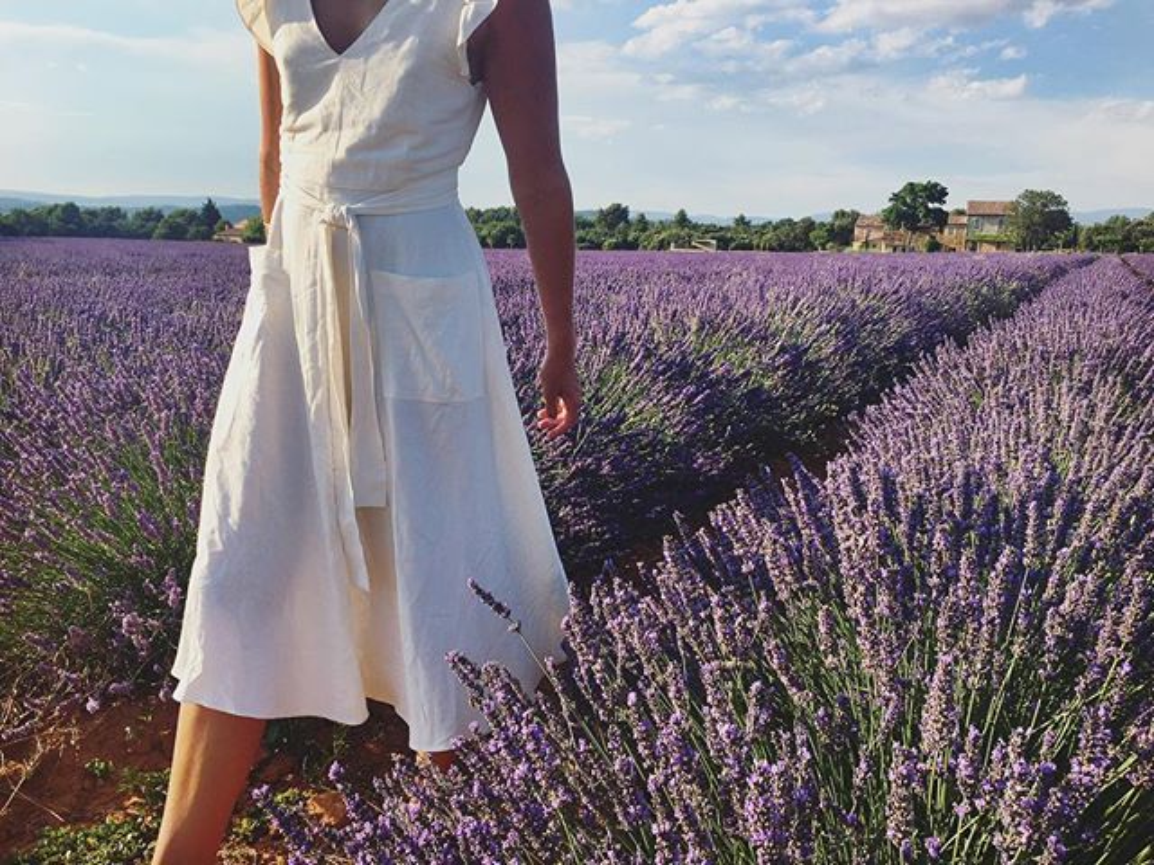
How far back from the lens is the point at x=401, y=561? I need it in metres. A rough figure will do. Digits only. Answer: 1.84
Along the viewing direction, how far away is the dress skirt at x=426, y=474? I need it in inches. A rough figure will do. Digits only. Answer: 72
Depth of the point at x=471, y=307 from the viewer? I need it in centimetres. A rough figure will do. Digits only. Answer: 183
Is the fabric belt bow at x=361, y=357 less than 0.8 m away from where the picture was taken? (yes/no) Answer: No.
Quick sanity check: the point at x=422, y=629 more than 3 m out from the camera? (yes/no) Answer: No.
